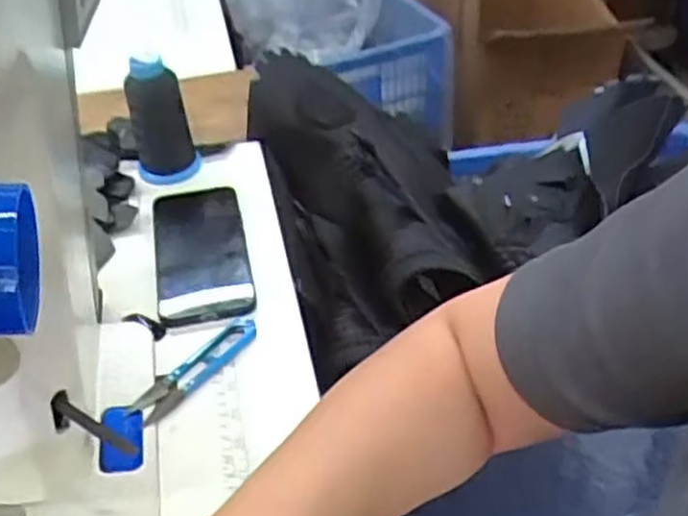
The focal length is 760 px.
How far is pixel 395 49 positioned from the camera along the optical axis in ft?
6.711

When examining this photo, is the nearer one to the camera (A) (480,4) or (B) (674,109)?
(B) (674,109)

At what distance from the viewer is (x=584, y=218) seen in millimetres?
871

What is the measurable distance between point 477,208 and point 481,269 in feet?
0.330

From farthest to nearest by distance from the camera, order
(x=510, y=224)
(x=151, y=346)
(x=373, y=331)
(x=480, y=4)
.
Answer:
1. (x=480, y=4)
2. (x=510, y=224)
3. (x=373, y=331)
4. (x=151, y=346)

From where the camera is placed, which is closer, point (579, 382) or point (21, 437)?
point (579, 382)

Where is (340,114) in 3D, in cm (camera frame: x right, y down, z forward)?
(-0.5, -18.6, 98.4)

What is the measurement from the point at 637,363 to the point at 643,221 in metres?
0.062

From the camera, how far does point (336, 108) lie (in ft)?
3.231

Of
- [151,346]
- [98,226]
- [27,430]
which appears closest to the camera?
[27,430]

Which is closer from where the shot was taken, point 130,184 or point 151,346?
point 151,346

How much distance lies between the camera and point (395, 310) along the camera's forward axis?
79.1 cm

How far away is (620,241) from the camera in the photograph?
13.19 inches

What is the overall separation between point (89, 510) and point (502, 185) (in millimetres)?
592

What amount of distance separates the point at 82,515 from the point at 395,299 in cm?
38.9

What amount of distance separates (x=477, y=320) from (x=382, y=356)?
62 millimetres

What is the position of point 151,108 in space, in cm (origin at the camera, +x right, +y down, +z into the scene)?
(-19.6, -15.2, 76.9)

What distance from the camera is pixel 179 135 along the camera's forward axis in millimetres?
809

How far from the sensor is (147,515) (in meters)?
0.477

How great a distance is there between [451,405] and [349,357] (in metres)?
0.351

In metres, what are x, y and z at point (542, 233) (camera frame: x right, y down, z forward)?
(0.226, -0.027, 0.857)

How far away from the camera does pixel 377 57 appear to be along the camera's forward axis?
2.021 m

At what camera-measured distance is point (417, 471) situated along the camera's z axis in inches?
15.64
